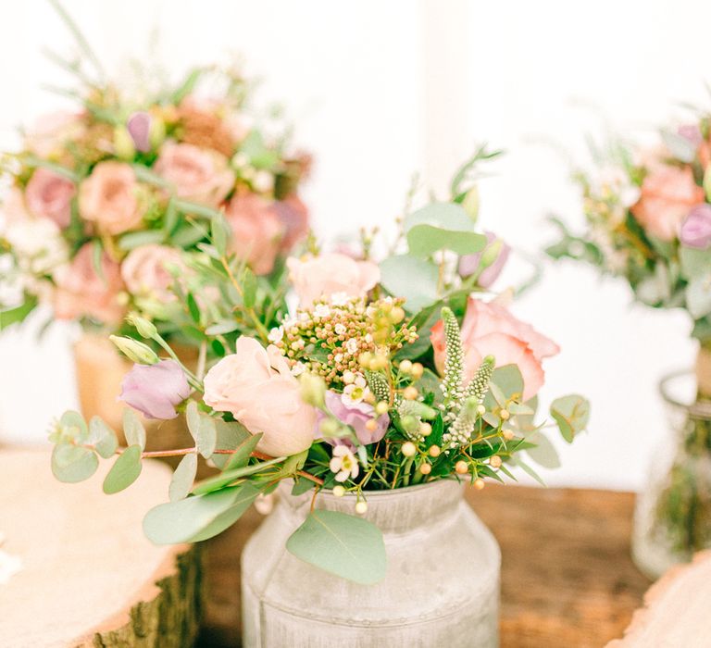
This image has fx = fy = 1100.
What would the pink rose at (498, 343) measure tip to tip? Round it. 0.08 m
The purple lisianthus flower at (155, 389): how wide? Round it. 0.04 m
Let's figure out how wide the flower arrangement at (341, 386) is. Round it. 0.31 m
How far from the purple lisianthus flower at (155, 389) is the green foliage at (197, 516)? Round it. 0.08 m
